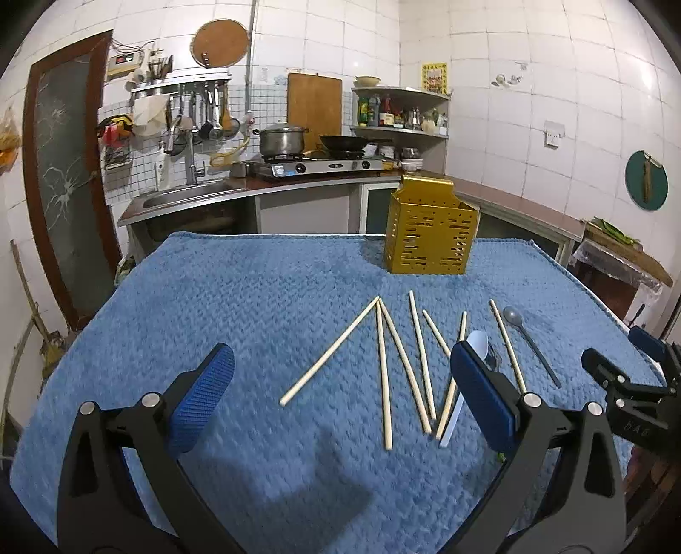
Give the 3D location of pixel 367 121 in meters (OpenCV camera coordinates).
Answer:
(0.209, -1.142, 1.767)

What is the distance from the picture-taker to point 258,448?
7.21 inches

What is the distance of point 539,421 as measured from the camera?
0.05 metres

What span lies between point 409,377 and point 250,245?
0.42m

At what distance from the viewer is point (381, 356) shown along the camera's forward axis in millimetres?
286

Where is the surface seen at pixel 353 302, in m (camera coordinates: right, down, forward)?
(0.020, 0.044, 0.381)

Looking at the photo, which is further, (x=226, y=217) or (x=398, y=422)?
(x=226, y=217)

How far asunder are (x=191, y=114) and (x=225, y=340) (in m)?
1.44

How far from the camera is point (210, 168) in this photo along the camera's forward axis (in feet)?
4.33

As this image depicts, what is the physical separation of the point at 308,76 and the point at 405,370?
1.85 metres

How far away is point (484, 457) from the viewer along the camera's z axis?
0.17 metres

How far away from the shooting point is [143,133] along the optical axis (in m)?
0.93

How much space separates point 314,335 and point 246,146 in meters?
1.50

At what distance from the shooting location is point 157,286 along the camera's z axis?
377 mm

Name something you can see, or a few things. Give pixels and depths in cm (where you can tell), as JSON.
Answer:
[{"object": "dark door", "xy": [68, 179]}, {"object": "grey spoon", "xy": [532, 345], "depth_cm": 29.0}, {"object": "sink", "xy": [186, 195]}, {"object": "pale blue spoon", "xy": [476, 343]}, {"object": "gold perforated utensil holder", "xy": [430, 226], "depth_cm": 42.2}, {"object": "gas stove", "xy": [315, 166], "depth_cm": 124.1}]

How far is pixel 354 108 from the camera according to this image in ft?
5.73

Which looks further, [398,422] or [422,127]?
[422,127]
